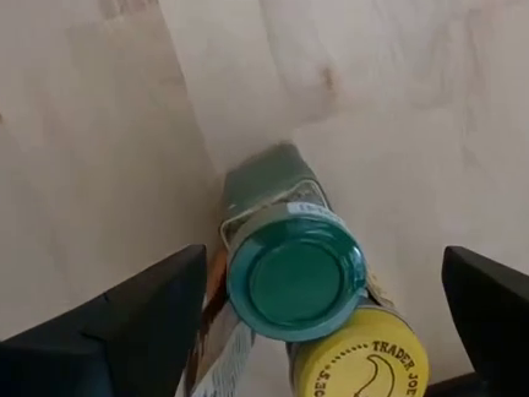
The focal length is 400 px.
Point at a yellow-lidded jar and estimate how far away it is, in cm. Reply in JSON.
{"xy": [359, 362], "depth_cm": 13.3}
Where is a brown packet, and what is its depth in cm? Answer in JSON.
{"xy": [214, 336], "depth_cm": 14.7}
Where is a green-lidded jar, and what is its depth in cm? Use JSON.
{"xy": [295, 273], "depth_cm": 12.2}
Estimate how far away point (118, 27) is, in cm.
19.4
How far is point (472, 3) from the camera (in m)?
0.208
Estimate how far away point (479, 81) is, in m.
0.220
